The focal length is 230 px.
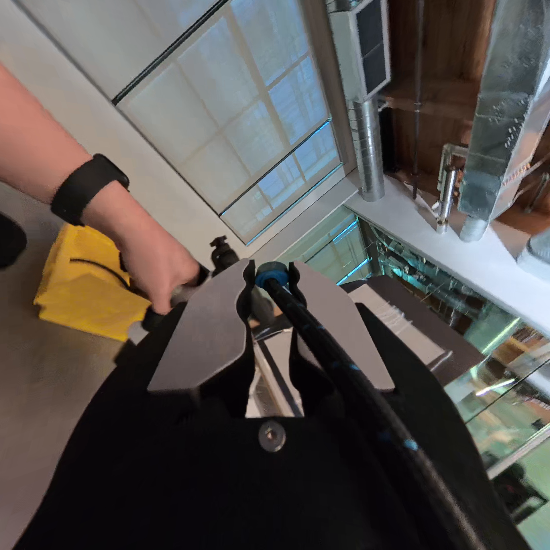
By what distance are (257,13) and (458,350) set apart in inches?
127.01

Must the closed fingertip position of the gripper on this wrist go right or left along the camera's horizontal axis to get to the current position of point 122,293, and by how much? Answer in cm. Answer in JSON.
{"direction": "left", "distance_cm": 21.8}

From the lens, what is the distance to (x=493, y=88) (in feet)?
4.755

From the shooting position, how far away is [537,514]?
2.917 metres

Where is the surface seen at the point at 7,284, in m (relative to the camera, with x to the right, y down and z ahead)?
(-0.357, 0.012, 0.308)

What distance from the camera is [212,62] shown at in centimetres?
227.6

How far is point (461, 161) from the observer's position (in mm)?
2322

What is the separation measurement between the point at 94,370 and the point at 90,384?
0.022 meters

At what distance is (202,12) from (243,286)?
3090mm

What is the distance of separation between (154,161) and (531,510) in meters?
7.376

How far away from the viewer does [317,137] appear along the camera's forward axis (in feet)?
10.760

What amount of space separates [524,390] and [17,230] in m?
5.454

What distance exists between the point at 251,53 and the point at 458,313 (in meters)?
4.998

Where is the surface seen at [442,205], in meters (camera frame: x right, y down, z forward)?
(1.799, -0.746, 2.479)

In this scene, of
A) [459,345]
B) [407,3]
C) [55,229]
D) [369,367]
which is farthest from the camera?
[407,3]

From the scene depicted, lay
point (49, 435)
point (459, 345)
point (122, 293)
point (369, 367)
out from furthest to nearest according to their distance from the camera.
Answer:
point (459, 345)
point (122, 293)
point (49, 435)
point (369, 367)

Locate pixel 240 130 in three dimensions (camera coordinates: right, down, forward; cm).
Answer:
(-41.6, -173.1, 275.9)

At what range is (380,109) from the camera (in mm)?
2698

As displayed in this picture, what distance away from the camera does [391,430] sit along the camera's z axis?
0.173 ft

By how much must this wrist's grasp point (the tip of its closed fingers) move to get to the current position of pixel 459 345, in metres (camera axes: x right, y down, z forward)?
(0.394, 0.156, 0.346)

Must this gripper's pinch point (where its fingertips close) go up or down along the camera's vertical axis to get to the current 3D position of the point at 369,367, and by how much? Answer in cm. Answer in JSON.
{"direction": "down", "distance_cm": 3.5}

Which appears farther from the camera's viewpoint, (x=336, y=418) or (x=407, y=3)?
(x=407, y=3)

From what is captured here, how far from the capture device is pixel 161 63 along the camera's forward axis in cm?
211.3

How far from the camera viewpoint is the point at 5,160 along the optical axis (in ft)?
0.572

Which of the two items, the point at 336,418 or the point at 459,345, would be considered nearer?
the point at 336,418

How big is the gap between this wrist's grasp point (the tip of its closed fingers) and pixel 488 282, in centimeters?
310.3

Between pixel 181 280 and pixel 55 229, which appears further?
pixel 55 229
